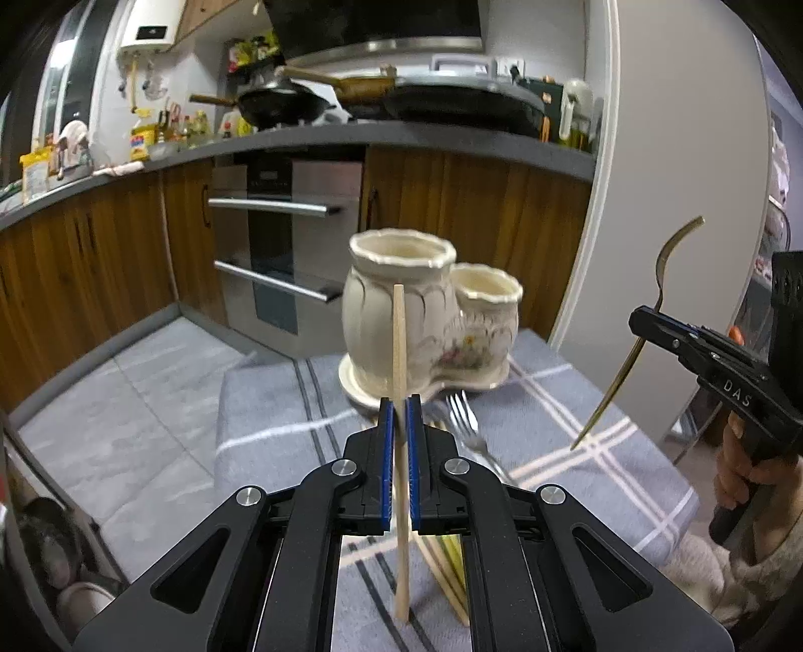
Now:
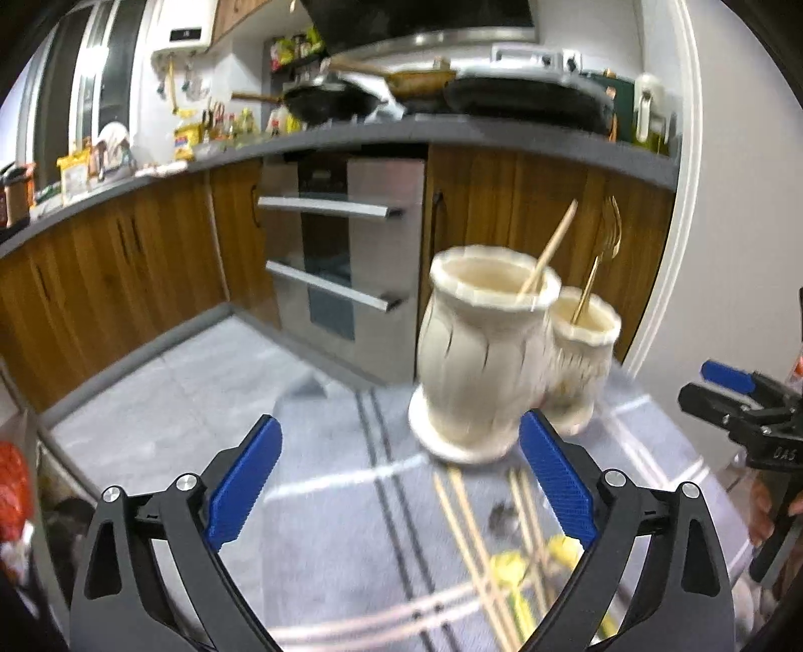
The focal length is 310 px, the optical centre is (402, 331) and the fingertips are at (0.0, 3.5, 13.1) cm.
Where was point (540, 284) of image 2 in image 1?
[441, 252]
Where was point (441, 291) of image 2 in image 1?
[354, 259]
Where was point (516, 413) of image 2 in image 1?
[428, 366]
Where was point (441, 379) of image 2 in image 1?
[359, 334]
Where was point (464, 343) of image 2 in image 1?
[375, 302]
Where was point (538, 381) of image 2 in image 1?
[443, 334]
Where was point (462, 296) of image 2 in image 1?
[370, 259]
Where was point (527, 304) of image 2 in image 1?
[424, 262]
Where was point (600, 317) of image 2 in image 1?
[504, 284]
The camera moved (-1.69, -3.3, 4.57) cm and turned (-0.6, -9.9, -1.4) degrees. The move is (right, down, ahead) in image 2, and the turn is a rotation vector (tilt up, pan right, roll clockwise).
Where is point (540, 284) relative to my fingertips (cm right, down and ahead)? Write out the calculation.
Same point in image 1: (441, 252)
Lens distortion: too large to triangulate
Estimated depth ≈ 19.2 cm
Right of the camera ≈ 9.3 cm
Down from the camera ≈ -3.2 cm
From the fingertips = (right, down, depth) - fingertips = (9.3, -3.2, 19.2) - (0.0, 3.5, 13.1) = (9.3, -6.7, 6.1) cm
Would the fingertips close on that exact spot? no
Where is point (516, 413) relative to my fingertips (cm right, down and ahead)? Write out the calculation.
Same point in image 1: (428, 366)
Lens distortion: too large to triangulate
Estimated depth ≈ 20.3 cm
Right of the camera ≈ 8.1 cm
Down from the camera ≈ 5.8 cm
From the fingertips = (right, down, depth) - fingertips = (8.1, 5.8, 20.3) - (0.0, 3.5, 13.1) = (8.1, 2.3, 7.2) cm
Would the fingertips close on that exact spot? no
